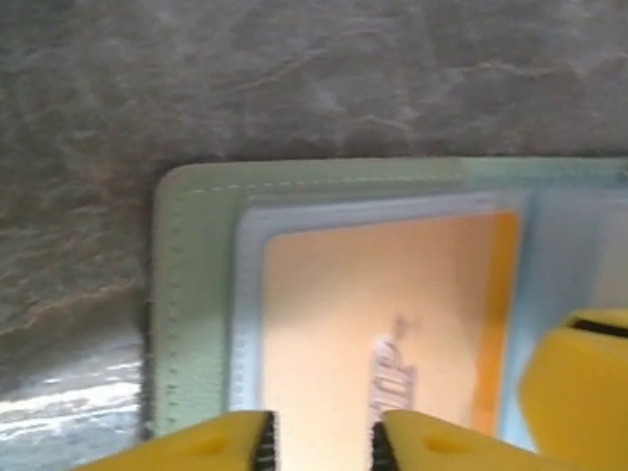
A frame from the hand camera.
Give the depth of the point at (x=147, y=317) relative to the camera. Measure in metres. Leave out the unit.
0.110

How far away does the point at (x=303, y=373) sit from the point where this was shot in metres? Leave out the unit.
0.117

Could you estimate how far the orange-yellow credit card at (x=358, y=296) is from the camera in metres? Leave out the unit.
0.118

